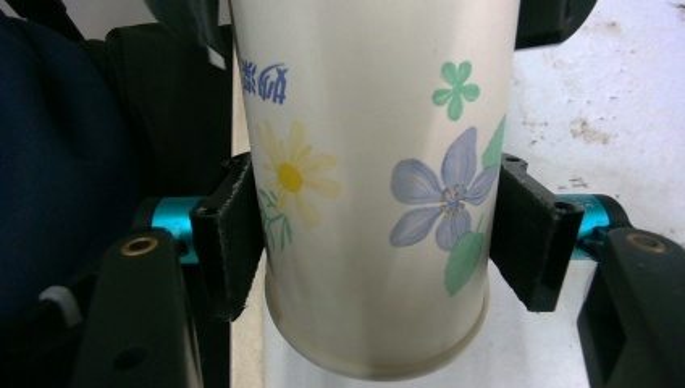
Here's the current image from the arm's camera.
Is the spot at pixel <353, 68> at less than 1 inch from the camera?
No.
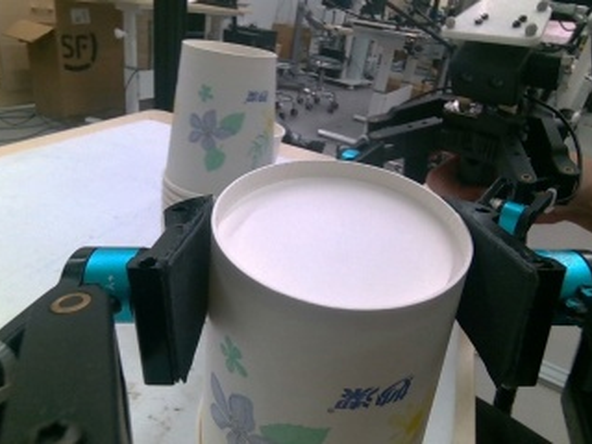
Is the spot at pixel <487, 354> at less than 7 inches from the camera?
Yes.
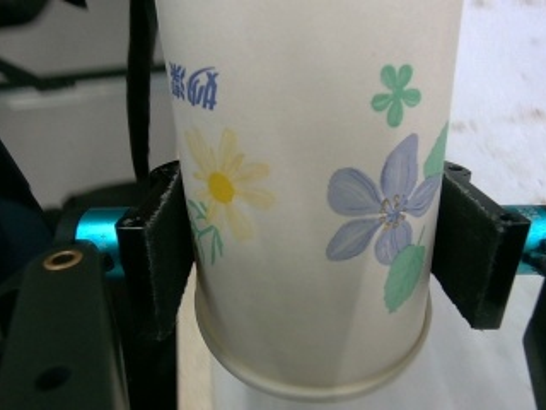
Is the spot at pixel <449, 262> at less than 8.3 inches from the camera?
Yes.
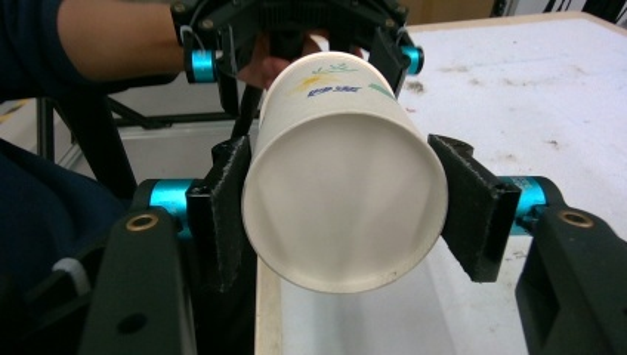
Is the spot at pixel <161, 250> at less than 5 inches from the camera?
Yes.
